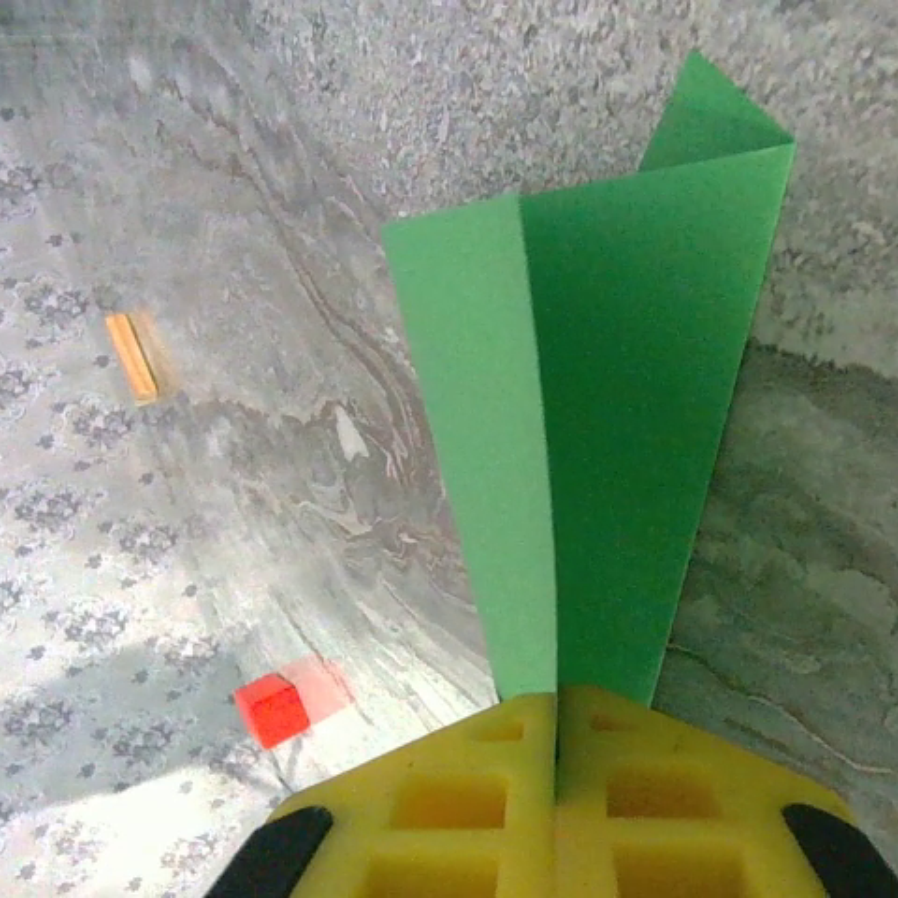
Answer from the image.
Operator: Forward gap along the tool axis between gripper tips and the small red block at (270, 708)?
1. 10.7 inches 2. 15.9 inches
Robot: 1.
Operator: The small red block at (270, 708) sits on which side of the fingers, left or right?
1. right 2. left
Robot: 2.
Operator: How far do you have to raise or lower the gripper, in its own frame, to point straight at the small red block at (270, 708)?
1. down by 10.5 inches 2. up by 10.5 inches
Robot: 1.
